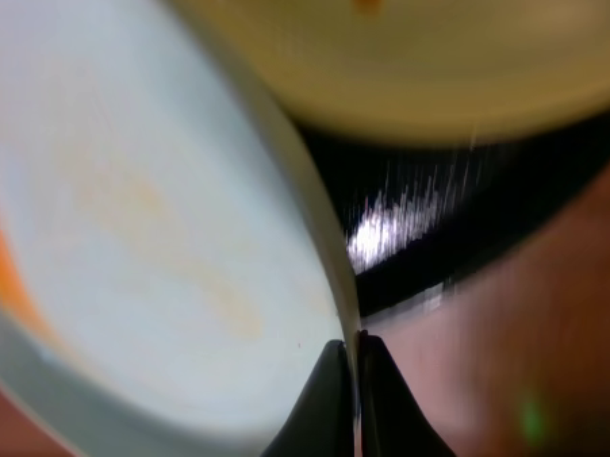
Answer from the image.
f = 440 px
(1) Teleop check — nudging the hand 15 centimeters forward, would it still be short of the pale yellow plate located at (488, 53)?
A: No
B: Yes
Solution: A
(2) You're looking through the wrist camera. How would you move to aim straight at the pale yellow plate located at (488, 53)?
A: right: 4.1 centimeters, then up: 6.0 centimeters
B: right: 4.1 centimeters, then down: 6.0 centimeters
C: left: 4.1 centimeters, then down: 6.0 centimeters
D: left: 4.1 centimeters, then up: 6.0 centimeters
Solution: A
